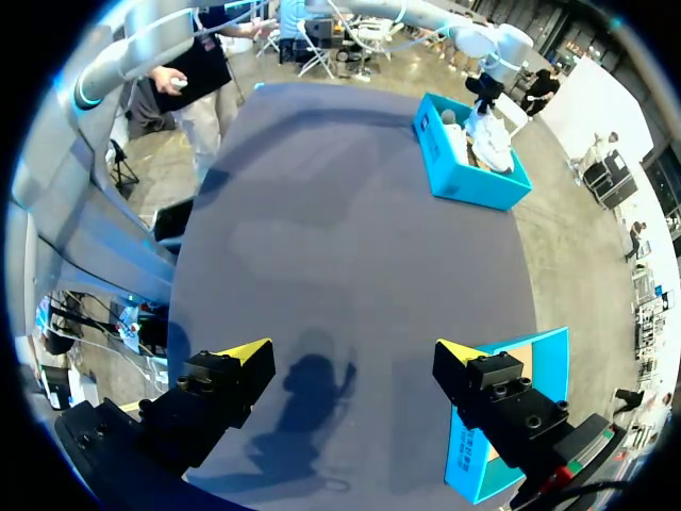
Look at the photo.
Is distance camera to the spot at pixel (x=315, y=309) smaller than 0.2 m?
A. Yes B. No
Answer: B.
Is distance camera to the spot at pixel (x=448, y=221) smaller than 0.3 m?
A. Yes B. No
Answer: B.
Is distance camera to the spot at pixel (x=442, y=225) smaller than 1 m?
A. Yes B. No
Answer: A.
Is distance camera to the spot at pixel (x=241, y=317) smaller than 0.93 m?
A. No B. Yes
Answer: B.
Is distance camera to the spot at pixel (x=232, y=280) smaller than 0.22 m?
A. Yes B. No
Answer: B.
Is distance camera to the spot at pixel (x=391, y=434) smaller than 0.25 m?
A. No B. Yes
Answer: A.
